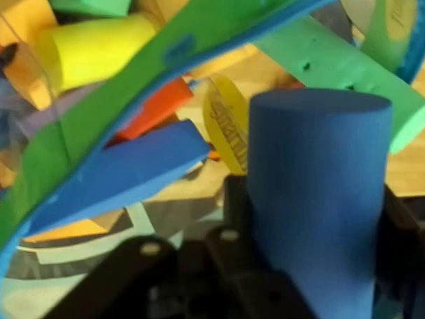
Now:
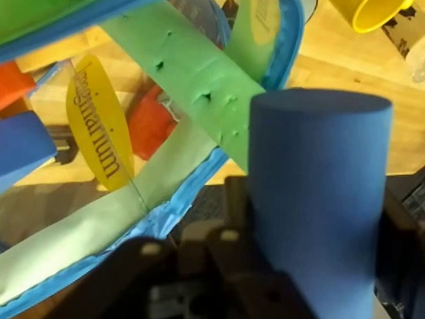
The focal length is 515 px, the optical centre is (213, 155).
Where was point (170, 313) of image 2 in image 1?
on the gripper
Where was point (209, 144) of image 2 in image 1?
hidden
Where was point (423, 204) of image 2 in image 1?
out of view
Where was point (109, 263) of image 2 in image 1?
on the gripper
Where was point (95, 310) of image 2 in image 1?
on the gripper
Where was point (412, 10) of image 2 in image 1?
out of view
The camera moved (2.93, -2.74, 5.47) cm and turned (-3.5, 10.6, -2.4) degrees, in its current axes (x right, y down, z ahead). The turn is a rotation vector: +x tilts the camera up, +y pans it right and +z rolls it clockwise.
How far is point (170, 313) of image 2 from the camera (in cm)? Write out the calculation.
Same point in image 1: it moves with the camera, so can't triangulate
Depth by eye ≈ 11.5 cm
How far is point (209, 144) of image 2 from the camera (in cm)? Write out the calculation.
Same point in image 1: hidden, so can't triangulate
Depth by eye ≈ 34.0 cm
